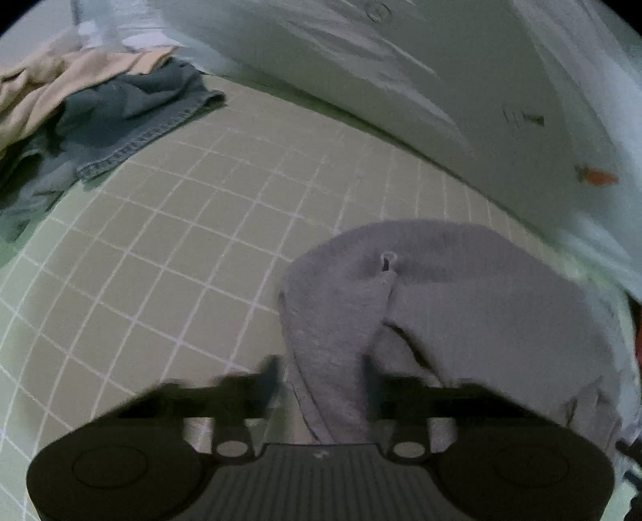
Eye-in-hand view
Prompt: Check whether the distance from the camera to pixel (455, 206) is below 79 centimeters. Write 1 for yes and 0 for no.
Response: 1

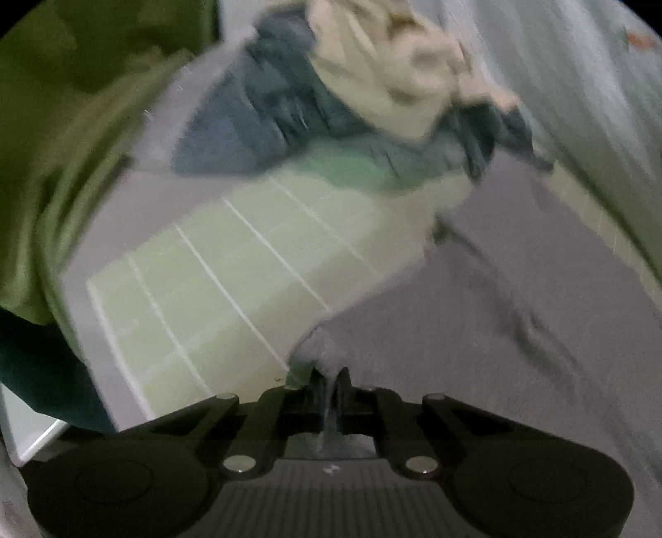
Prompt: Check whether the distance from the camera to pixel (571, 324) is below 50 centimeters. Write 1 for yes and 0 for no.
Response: 1

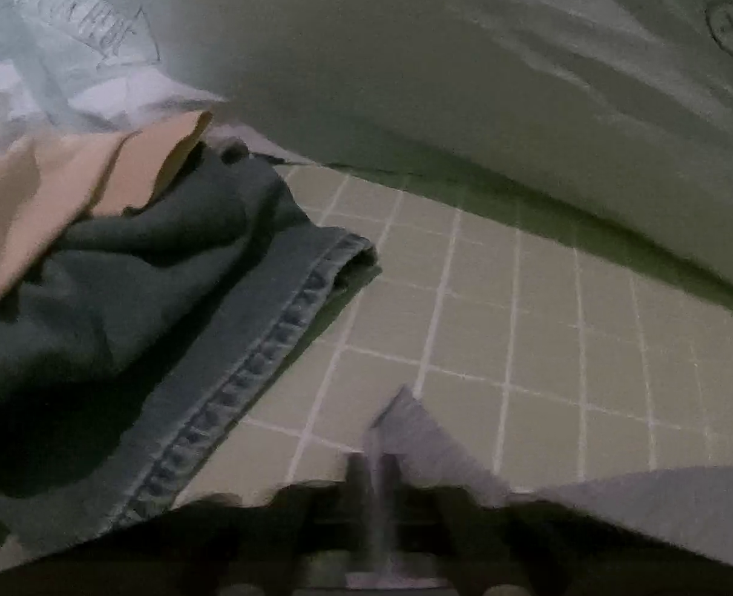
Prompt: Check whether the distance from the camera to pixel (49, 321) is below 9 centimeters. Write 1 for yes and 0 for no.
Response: 0

